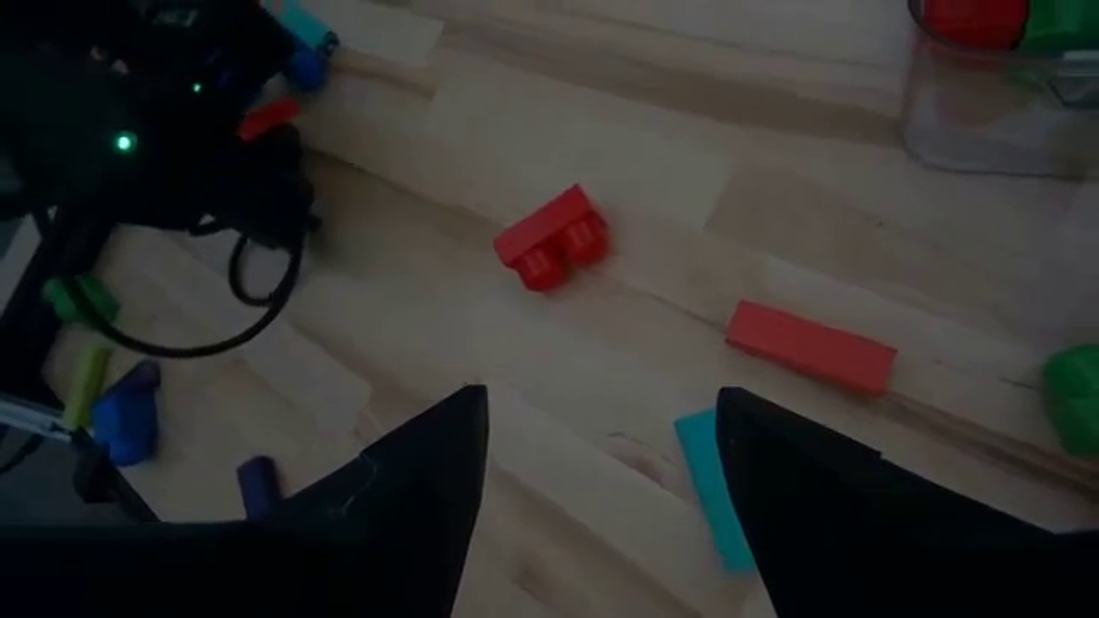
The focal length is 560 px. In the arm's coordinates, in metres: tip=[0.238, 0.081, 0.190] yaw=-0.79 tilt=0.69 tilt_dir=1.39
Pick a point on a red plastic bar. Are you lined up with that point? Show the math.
Red plastic bar: pixel (809, 345)
Spot straight below the gripper: (744, 415)
Gap right in the picture ≈ 0.034 m
Gap up in the picture ≈ 0.033 m
Picture right, in the arm's axes = (cos(yaw), sin(yaw)) = (cos(-0.79), sin(-0.79)) = (0.704, -0.710)
Picture up, in the arm's axes = (-sin(yaw), cos(yaw)) = (0.710, 0.704)
Move = gap right * picture right + gap up * picture up = 0.034 * (0.704, -0.710) + 0.033 * (0.710, 0.704) = (0.047, -0.001) m
New position = tip + move = (0.238, 0.081) + (0.047, -0.001) = (0.285, 0.080) m
Length of the move = sqrt(0.047^2 + (-0.001)^2) = 0.047 m
Lined up (within 0.02 m)? 0.047 >= 0.02, so no
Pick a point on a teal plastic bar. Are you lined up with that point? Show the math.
Teal plastic bar: pixel (711, 490)
Spot straight below the gripper: (744, 415)
Gap right in the picture ≈ -0.015 m
Gap up in the picture ≈ -0.037 m
Picture right, in the arm's axes = (cos(yaw), sin(yaw)) = (cos(-0.79), sin(-0.79)) = (0.704, -0.710)
Picture up, in the arm's axes = (-sin(yaw), cos(yaw)) = (0.710, 0.704)
Move = gap right * picture right + gap up * picture up = -0.015 * (0.704, -0.710) + (-0.037) * (0.710, 0.704) = (-0.037, -0.015) m
New position = tip + move = (0.238, 0.081) + (-0.037, -0.015) = (0.201, 0.066) m
Length of the move = sqrt((-0.037)^2 + (-0.015)^2) = 0.040 m
Lined up (within 0.02 m)? 0.040 >= 0.02, so no
